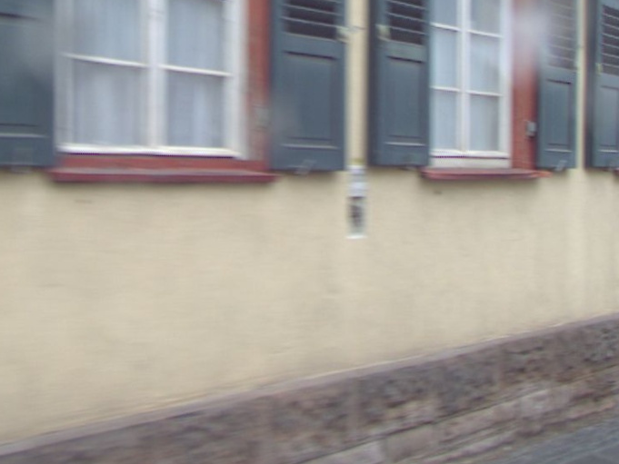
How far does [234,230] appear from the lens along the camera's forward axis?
3.67 metres

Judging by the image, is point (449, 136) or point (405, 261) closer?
point (405, 261)

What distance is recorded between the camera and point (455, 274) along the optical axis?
15.9 ft

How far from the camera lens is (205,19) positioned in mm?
3719

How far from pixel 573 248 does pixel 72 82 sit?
141 inches

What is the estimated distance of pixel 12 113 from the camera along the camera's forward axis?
2823 millimetres

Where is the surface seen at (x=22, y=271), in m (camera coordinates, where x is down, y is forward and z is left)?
(0.13, 2.94, 0.96)

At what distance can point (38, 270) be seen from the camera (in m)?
3.02

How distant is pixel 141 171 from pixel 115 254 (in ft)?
1.05

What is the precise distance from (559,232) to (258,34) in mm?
2634

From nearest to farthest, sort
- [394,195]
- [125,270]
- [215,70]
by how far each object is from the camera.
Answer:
1. [125,270]
2. [215,70]
3. [394,195]

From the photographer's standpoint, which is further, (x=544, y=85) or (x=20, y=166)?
(x=544, y=85)

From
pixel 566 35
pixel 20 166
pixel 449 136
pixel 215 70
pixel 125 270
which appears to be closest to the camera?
pixel 20 166

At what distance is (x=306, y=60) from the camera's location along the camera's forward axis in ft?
12.7

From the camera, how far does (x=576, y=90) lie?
5662 mm

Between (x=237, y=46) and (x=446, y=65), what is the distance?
161 centimetres

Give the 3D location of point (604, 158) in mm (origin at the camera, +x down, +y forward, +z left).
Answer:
(-445, 5941, -1806)

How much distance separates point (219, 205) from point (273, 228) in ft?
1.15

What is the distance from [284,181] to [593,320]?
109 inches

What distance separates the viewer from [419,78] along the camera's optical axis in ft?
14.5

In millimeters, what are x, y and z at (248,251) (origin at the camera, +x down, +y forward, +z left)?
(78, 3759, 256)

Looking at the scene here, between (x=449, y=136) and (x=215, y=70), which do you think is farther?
(x=449, y=136)

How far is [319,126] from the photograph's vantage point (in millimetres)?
3915
